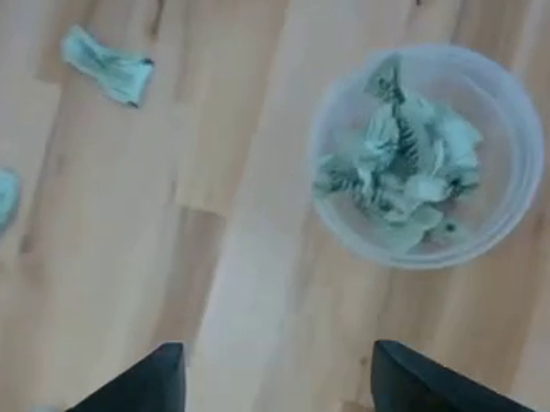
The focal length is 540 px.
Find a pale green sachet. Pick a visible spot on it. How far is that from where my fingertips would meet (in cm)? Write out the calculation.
Where the fingertips would meet: at (284, 367), depth ≈ 11.0 cm
Pale green sachet: at (122, 70), depth ≈ 33.4 cm
Ahead = object depth − fingertip depth = 33.4 − 11.0 = 22.4 cm
Right of the fingertips ≈ -8.0 cm
Down from the fingertips ≈ -14.5 cm
Distance = √(ahead² + right² + down²) = √(22.4² + (-8.0)² + (-14.5)²) = 27.9 cm
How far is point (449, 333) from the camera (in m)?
0.293
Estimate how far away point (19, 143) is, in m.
0.352
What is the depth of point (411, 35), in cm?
30.5
